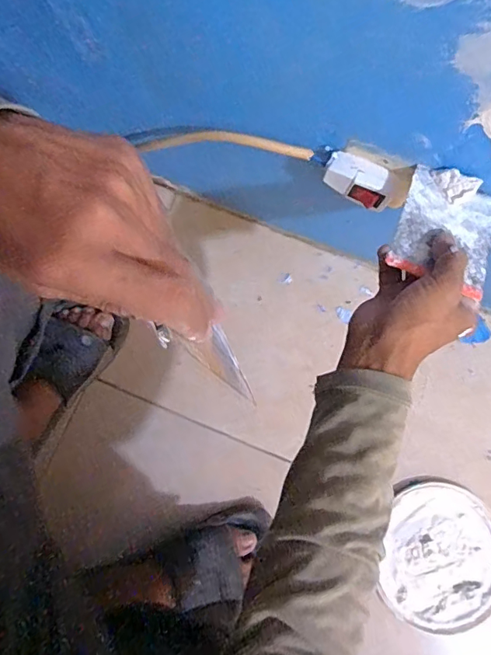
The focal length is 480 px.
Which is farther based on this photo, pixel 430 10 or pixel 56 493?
pixel 56 493

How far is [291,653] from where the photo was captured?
29.1cm

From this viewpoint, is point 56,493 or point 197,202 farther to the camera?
point 197,202

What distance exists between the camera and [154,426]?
2.223 feet

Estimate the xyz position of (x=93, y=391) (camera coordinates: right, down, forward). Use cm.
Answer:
(-21.0, 8.7, 67.5)

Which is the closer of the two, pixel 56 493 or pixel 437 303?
pixel 437 303

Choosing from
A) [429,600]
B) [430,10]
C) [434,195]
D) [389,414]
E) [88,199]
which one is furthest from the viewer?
[429,600]

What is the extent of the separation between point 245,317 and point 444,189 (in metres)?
0.346

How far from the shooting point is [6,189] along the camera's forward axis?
18.9 cm

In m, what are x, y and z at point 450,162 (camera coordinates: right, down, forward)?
(0.170, -0.137, 0.385)

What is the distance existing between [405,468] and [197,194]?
0.486 meters

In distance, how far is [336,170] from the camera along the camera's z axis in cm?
43.0

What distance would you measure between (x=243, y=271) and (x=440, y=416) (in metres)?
0.342

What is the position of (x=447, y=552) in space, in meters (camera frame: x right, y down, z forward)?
(0.262, 0.292, 0.631)

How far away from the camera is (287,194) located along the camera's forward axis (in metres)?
0.686

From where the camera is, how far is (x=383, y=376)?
1.087ft

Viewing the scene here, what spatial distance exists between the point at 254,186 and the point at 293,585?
529 mm

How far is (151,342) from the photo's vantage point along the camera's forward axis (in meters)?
0.676

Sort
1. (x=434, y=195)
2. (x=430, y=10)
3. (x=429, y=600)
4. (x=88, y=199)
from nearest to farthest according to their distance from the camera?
(x=88, y=199) < (x=430, y=10) < (x=434, y=195) < (x=429, y=600)

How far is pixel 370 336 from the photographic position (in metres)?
0.344

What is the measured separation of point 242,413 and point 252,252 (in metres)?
0.232

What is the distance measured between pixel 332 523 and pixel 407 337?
0.435ft

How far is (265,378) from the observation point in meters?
0.666
